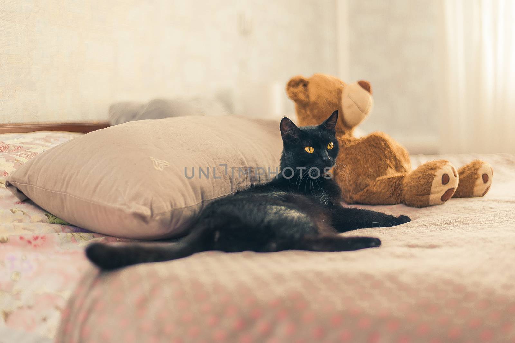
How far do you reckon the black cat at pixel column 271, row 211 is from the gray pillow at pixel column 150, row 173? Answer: 0.217 m
